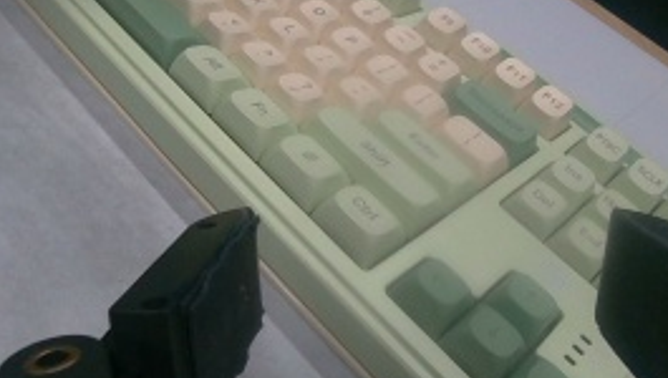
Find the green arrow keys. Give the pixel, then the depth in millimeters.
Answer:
[490, 336], 133 millimeters

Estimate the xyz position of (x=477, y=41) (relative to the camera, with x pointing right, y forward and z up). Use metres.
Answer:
(0.059, 0.224, 0.060)

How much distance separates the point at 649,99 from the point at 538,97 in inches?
6.83

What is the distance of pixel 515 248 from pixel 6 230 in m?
0.144

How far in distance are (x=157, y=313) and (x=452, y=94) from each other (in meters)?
0.158

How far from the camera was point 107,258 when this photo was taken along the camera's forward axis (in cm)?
15.5

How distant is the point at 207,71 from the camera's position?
17.7cm

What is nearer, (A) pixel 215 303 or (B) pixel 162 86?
(A) pixel 215 303

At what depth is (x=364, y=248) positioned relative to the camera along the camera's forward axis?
0.148 meters

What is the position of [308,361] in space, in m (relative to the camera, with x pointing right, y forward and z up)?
(-0.007, 0.148, -0.047)

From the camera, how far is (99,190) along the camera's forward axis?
170 millimetres

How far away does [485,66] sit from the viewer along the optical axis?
21.9 centimetres

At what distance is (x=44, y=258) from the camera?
150 mm

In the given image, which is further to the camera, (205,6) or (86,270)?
(205,6)

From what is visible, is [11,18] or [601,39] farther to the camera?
[601,39]

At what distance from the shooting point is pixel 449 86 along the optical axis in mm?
207

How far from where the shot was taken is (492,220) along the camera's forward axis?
17.2 cm

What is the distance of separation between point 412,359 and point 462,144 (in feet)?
0.261
